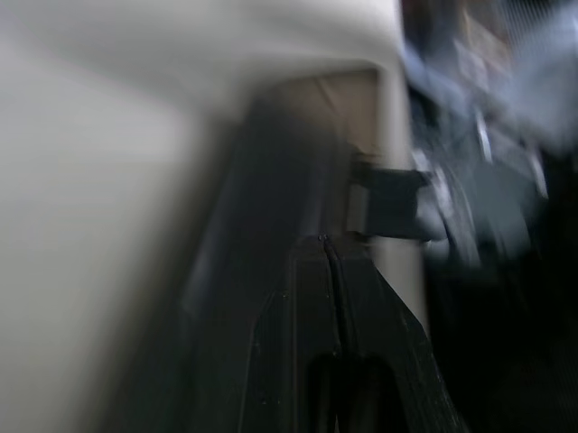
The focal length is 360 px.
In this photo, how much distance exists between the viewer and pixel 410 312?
0.221 feet

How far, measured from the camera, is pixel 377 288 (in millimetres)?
68

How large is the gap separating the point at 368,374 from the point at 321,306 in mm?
14

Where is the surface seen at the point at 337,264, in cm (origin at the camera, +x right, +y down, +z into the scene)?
(0.9, 0.9, 7.2)

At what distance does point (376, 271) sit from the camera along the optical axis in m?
0.071

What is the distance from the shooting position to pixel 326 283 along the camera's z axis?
68 millimetres

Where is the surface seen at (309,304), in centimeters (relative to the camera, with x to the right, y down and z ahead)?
(0.3, 1.6, 6.4)

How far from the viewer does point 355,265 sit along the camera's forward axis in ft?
0.236

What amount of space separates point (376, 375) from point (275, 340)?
1.7 centimetres

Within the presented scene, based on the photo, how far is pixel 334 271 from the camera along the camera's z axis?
70 millimetres

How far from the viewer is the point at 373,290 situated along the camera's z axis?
67 millimetres

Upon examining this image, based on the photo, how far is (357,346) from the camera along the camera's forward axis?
0.058m

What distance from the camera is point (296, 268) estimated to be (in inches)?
2.83

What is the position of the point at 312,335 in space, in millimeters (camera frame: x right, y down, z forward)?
(4, 20, 59)
